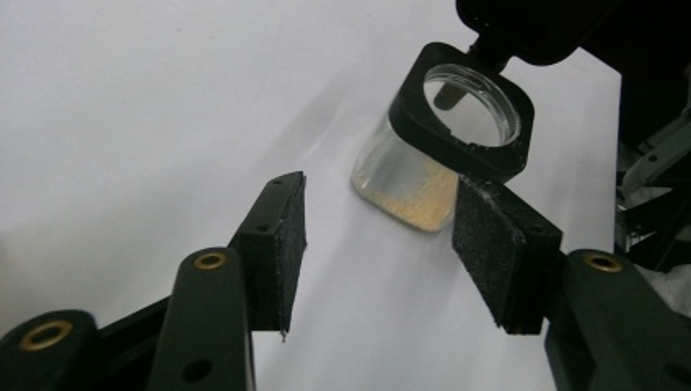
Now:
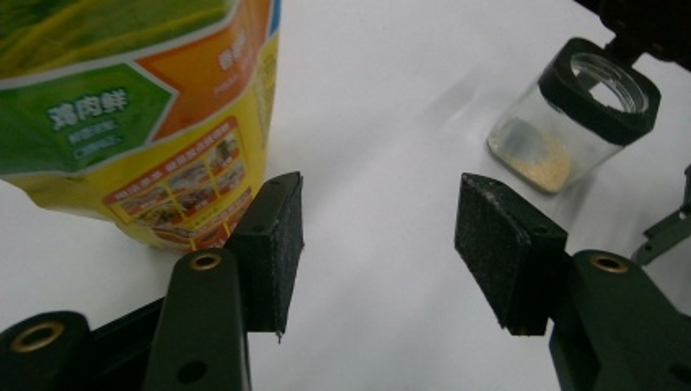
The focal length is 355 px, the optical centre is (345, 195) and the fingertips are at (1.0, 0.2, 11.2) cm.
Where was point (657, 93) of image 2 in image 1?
[530, 109]
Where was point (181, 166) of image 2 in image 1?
out of view
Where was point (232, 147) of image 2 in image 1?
out of view
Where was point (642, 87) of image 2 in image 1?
[513, 102]
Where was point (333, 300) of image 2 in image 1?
out of view
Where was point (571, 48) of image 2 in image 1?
[425, 58]
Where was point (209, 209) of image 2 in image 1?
out of view
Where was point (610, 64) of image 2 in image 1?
[476, 74]
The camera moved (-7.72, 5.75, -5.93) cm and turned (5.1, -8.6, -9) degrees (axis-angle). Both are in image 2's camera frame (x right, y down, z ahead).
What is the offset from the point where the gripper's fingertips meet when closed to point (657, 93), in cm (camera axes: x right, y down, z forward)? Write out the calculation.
In image 1: (530, 109)
Lens distortion: small
Without the rotation = (530, 109) rotated by (-5.1, 8.6, 9) degrees = (611, 172)
Shift in y = 172 - 93 = 79 px
Pixels from centre = 172 - 195 = -23 px
Depth = (focal length * move down - pixels from centre * move ahead) / shift = (355 * 5.75 - (-23) * (-5.93)) / 79 = (2041.25 - 136.39) / 79 = 1904.86 / 79 = 24.1 cm
Right of the camera ~ 21.4 cm
Down from the camera ~ -7.0 cm
From the fingertips = (right, down, depth) - fingertips = (21.4, -7.0, 24.1) - (1.0, 0.2, 11.2) = (20.4, -7.2, 12.9) cm
Between the fingers? no
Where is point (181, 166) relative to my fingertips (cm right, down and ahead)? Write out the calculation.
In image 1: out of view, so can't triangulate
Estimated depth ~ 12.4 cm
Right of the camera = (x - centre x) * depth / focal length = (181 - 345) * 12.4 / 355 = -5.7 cm
Down from the camera = (y - centre y) * depth / focal length = (166 - 195) * 12.4 / 355 = -1.0 cm
From the fingertips = (right, down, depth) - fingertips = (-5.7, -1.0, 12.4) - (1.0, 0.2, 11.2) = (-6.7, -1.2, 1.2) cm
Between the fingers? no
